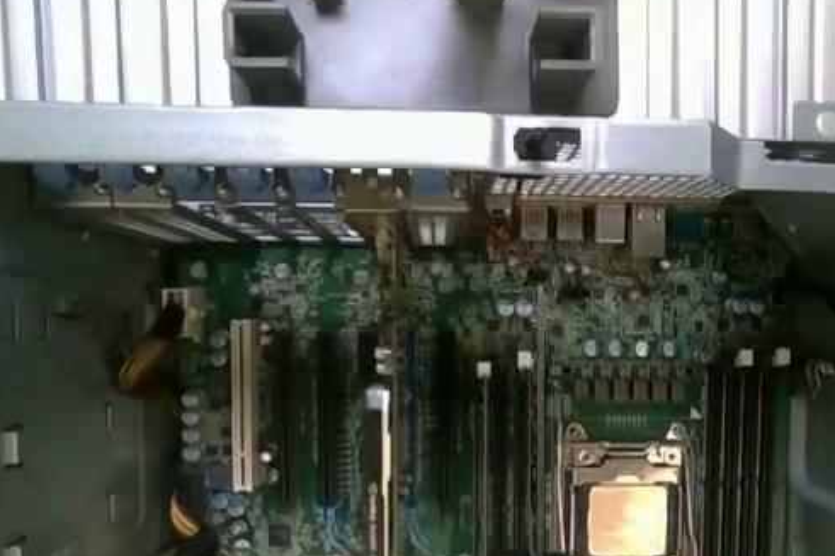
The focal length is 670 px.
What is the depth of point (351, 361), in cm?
34.5
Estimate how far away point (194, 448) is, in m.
0.335
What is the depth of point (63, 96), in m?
0.344
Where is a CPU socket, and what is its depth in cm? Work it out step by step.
Position in the image: (619, 493)
Edges: (559, 513), (678, 515)
Span in the image = √((678 - 559)² + (515 - 513)²) = 119 px
Real span ≈ 6.4 cm
Depth = focal length · real span / span in the image = 670 · 6.4 / 119 = 36.0 cm
